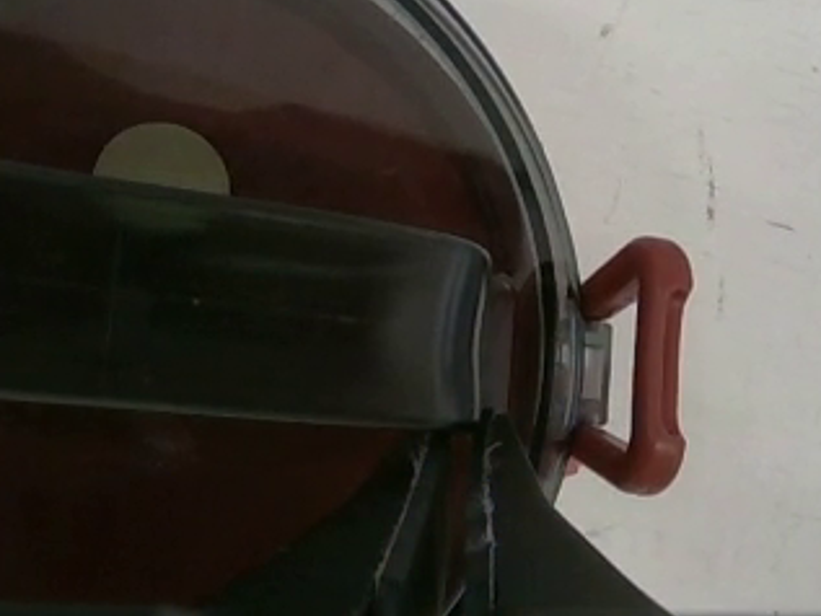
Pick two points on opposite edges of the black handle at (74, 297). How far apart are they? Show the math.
Actual size ~ 2.4 cm
Opposite edges: (67, 402), (84, 178)
Size in pixels = sqrt((84 - 67)**2 + (402 - 178)**2) = 225 px
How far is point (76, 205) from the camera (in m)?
0.106
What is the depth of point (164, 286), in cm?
11.0
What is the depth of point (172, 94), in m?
0.162
